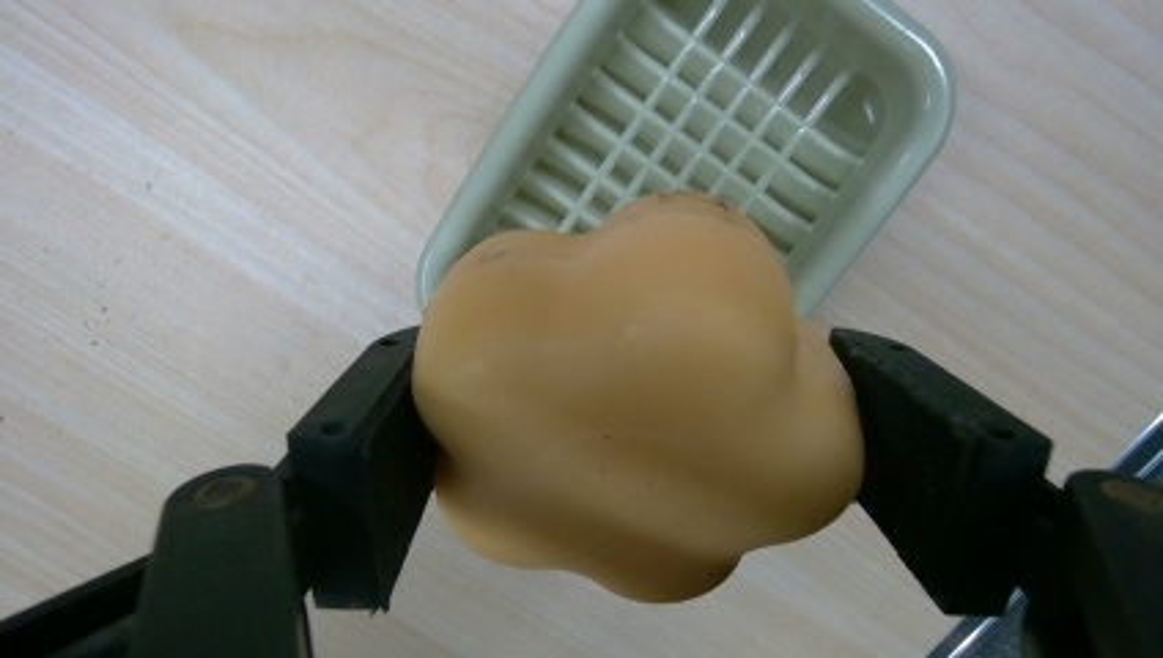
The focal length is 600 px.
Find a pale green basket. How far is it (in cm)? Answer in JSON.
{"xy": [769, 102], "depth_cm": 15.1}
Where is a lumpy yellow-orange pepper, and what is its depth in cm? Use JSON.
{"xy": [634, 404], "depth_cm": 7.1}
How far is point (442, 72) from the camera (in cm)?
16.7
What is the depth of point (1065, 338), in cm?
17.6
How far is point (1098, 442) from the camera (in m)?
0.18
